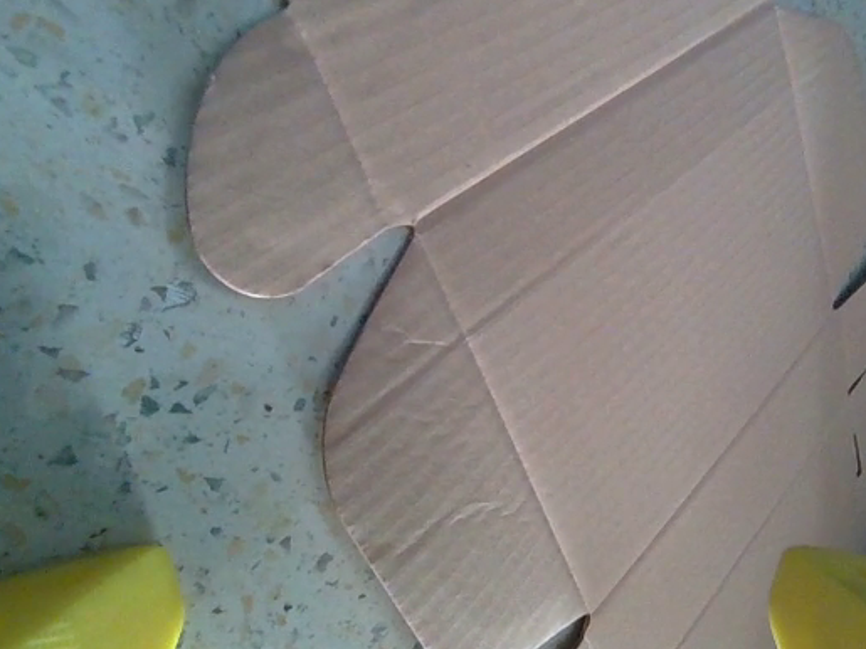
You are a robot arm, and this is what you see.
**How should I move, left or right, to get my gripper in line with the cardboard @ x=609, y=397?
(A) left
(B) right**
(B) right

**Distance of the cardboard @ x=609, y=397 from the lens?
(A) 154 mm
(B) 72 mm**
(A) 154 mm

